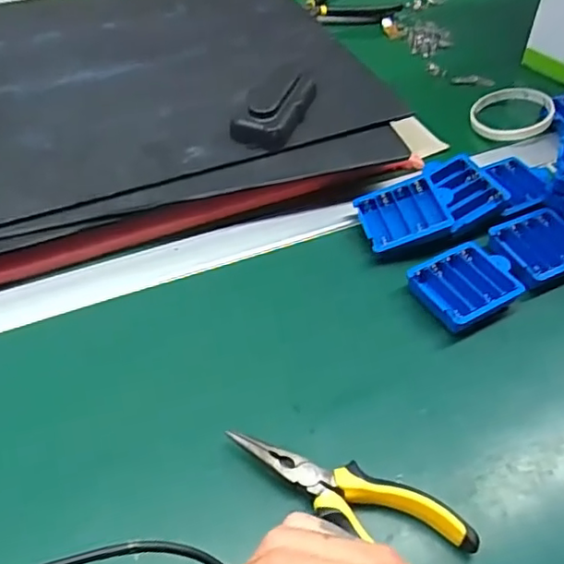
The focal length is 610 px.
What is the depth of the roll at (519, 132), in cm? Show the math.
Edge pixels: (469, 114), (555, 114)
Real size ≈ 9.1 cm
Size in pixels = 555 - 469 = 86 px
Distance from the camera = focal length * real size / size in pixels = 610 * 9.1 / 86 = 64.5 cm
